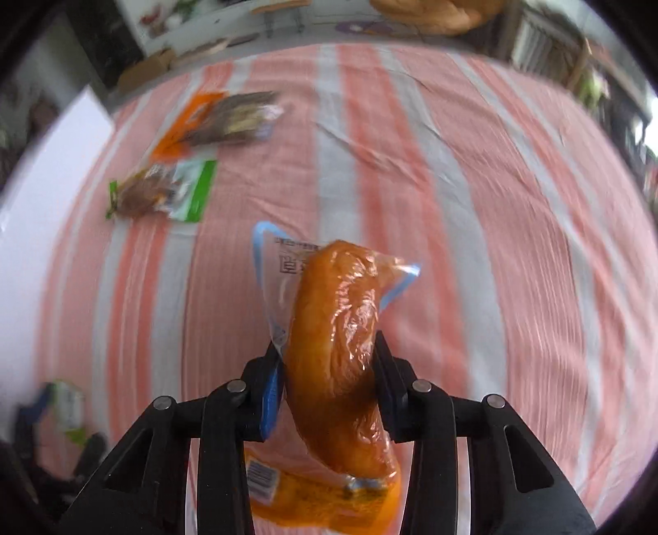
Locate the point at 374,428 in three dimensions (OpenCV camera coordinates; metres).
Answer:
(0.019, 0.061, 0.085)

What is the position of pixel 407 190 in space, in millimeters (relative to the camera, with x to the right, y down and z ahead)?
(50, -50, 144)

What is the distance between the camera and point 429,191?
14.2 centimetres

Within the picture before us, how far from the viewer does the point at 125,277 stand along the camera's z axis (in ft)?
0.474

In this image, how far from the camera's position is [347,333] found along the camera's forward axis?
0.093 m

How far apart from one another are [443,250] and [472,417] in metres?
0.091

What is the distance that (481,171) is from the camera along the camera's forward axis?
0.145 meters

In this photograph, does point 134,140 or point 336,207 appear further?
point 134,140

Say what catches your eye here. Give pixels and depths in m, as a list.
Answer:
- vacuum-packed orange chicken snack [337, 350]: 0.090 m
- green-edged bag [161, 193]: 0.147 m

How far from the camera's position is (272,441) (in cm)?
10.3

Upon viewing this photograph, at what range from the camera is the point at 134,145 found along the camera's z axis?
8.04 inches

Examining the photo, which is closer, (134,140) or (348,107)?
(348,107)

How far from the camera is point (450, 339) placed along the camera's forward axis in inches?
4.45

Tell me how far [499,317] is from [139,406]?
0.223 metres

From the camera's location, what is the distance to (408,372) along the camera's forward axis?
8.4 cm

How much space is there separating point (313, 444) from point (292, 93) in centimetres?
26.1

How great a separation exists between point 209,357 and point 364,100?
0.734ft

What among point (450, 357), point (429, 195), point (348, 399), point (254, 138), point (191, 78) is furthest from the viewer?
point (191, 78)
